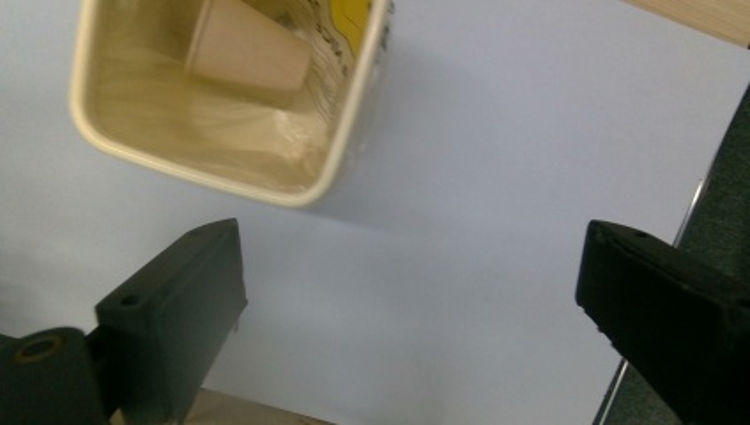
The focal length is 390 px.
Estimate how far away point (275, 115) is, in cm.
35.0
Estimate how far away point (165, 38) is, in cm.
27.2
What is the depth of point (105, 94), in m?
0.223
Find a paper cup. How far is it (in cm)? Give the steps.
Location: (246, 55)
Edge pixels: (196, 31), (309, 59)
Size in pixels = √((309 - 196)² + (59 - 31)²) = 116 px
Physical size ≈ 8.3 cm
Depth = focal length · physical size / size in pixels = 390 · 8.3 / 116 = 27.9 cm
